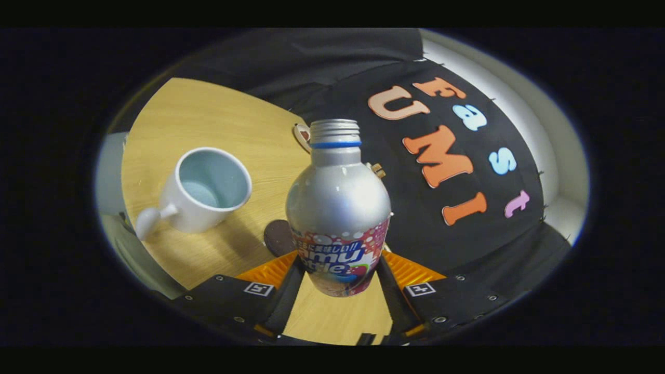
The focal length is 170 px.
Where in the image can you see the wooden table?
(208, 114)

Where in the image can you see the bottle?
[337,208]

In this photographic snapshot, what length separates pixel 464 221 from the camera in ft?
2.190

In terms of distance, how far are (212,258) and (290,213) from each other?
0.157 meters

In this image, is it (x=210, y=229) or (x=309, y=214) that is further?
(x=210, y=229)

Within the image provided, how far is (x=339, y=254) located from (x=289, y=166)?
385mm

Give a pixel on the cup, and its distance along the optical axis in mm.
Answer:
[205,189], 179 mm

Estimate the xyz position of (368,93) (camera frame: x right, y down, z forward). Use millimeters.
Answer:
(153, -577, 706)

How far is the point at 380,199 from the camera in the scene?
0.095 m

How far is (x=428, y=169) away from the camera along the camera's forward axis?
70.1 cm

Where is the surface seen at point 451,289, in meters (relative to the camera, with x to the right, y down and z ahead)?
(0.063, 0.061, 0.064)

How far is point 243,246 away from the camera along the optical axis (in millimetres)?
205

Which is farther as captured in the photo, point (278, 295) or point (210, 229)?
point (210, 229)

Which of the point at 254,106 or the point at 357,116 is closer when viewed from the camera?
the point at 254,106

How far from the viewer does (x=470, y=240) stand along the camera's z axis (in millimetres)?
662

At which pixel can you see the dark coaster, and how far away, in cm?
(278, 236), 27.4 cm

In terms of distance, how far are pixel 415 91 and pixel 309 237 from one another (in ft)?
3.051

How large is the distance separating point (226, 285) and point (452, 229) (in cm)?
90.3

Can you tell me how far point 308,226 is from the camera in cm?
9.0

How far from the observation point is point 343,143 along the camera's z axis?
88 mm

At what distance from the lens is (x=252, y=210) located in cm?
25.4
